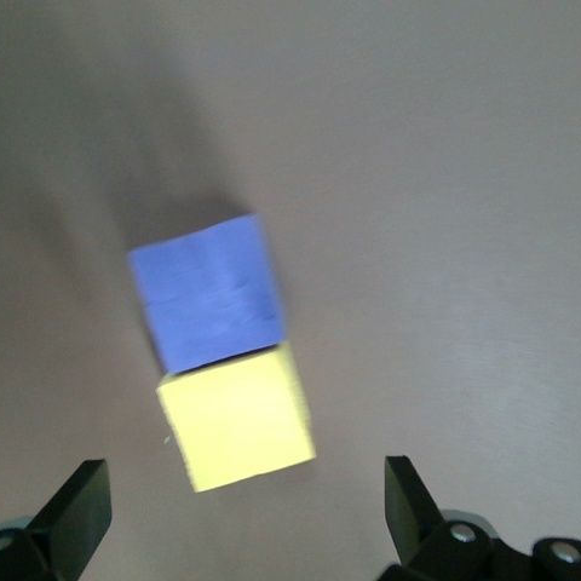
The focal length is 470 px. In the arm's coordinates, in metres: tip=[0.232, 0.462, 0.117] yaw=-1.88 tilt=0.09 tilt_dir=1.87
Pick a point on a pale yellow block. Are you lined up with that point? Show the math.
Pale yellow block: pixel (236, 412)
Spot straight below the gripper: (265, 393)
Offset right in the image ≈ -0.014 m
Offset up in the image ≈ -0.010 m
Image right, in the arm's axes = (cos(yaw), sin(yaw)) = (cos(-1.88), sin(-1.88)) = (-0.304, -0.953)
Image up, in the arm's axes = (-sin(yaw), cos(yaw)) = (0.953, -0.304)
Move = offset right * image right + offset up * image up = -0.014 * (-0.304, -0.953) + (-0.010) * (0.953, -0.304) = (-0.005, 0.016) m
Target = tip + move = (0.232, 0.462) + (-0.005, 0.016) = (0.227, 0.478) m
Length of the move = sqrt((-0.005)^2 + 0.016^2) = 0.017 m
Lined up (within 0.02 m)? 0.017 < 0.02, so yes
